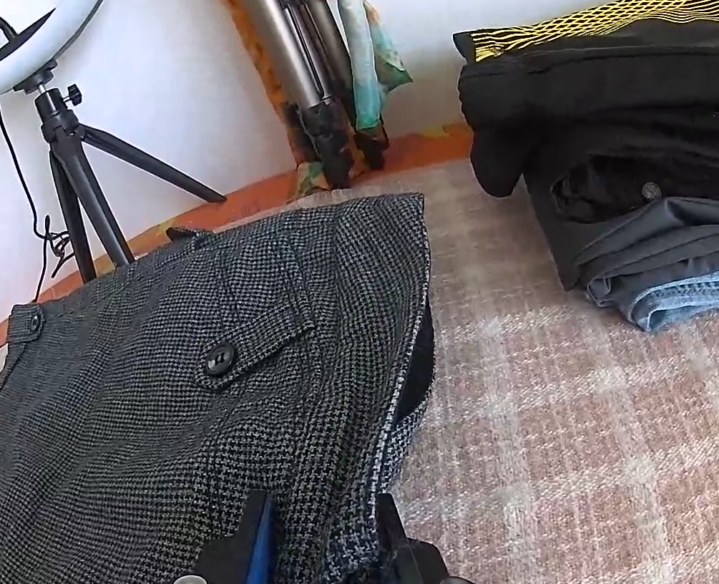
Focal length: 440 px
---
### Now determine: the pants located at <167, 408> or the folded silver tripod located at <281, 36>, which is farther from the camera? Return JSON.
{"estimate": "folded silver tripod"}

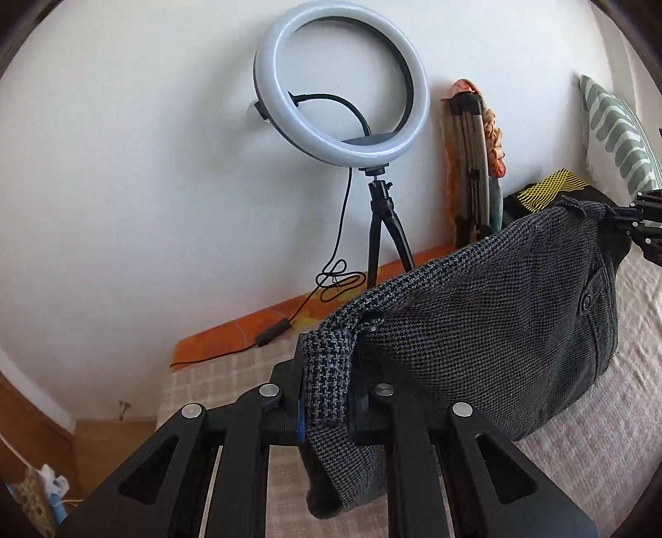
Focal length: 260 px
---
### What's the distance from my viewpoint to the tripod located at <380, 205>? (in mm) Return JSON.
{"estimate_mm": 340}

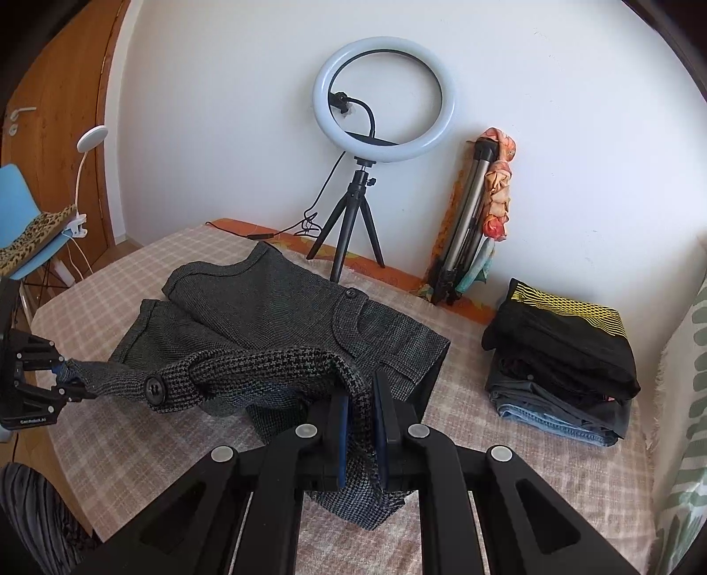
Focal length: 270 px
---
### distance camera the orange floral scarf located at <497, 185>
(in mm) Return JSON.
{"estimate_mm": 369}

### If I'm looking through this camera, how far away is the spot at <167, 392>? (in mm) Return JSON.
{"estimate_mm": 116}

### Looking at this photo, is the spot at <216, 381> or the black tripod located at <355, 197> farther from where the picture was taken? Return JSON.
{"estimate": "black tripod located at <355, 197>"}

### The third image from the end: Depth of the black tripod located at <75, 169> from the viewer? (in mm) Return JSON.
{"estimate_mm": 304}

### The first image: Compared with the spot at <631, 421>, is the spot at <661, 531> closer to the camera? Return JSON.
{"estimate": true}

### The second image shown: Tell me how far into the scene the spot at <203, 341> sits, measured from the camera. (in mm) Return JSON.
{"estimate_mm": 474}

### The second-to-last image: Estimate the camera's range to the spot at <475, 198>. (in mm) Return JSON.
{"estimate_mm": 388}

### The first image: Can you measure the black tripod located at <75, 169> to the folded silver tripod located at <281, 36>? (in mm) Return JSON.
{"estimate_mm": 193}

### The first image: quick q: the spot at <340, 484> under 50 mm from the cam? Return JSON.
{"estimate": false}

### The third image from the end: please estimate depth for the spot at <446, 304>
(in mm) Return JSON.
{"estimate_mm": 220}

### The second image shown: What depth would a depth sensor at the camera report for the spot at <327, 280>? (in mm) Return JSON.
{"estimate_mm": 480}

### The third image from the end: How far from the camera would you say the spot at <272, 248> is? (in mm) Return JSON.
{"estimate_mm": 252}

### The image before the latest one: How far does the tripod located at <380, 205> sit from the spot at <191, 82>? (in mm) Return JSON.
{"estimate_mm": 343}

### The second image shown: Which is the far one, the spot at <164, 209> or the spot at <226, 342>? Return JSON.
{"estimate": "spot at <226, 342>"}

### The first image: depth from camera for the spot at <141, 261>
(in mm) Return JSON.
{"estimate_mm": 302}

